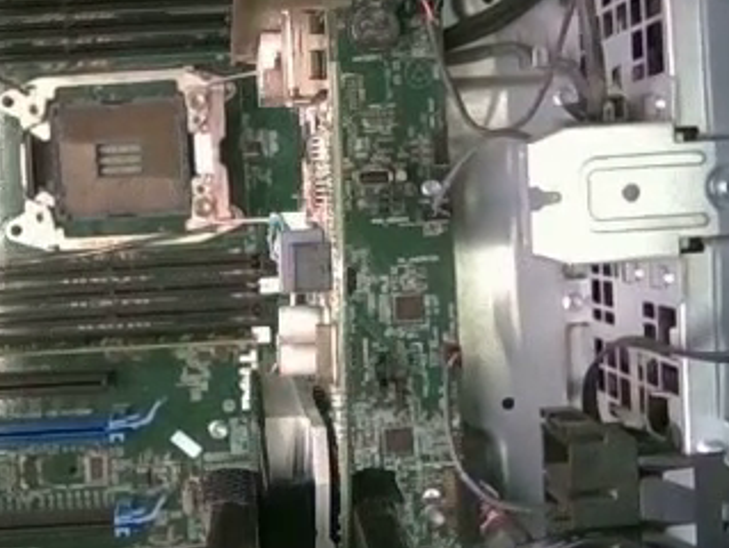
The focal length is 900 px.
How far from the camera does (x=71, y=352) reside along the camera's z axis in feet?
1.247

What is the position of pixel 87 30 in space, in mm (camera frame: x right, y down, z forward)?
(-119, -105, 373)

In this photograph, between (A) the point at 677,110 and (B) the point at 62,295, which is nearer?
(A) the point at 677,110

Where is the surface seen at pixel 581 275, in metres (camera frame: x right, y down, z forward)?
(0.097, 0.000, 0.424)

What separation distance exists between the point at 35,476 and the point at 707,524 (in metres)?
0.269

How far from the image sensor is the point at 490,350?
1.385 ft

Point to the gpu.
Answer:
[391,243]

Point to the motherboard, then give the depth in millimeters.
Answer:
[58, 357], 380 millimeters

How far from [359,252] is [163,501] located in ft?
0.454

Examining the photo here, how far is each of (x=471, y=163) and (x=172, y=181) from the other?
13.3 cm

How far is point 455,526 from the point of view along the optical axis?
409mm

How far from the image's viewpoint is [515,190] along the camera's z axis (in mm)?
417

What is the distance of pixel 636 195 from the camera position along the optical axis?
32.8cm

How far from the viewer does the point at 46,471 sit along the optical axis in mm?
386

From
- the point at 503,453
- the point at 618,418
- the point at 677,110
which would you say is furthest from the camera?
the point at 503,453

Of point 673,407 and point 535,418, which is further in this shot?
point 535,418

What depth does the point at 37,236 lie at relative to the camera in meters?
0.376

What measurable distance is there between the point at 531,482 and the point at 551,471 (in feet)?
0.216

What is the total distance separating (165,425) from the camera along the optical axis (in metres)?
0.391
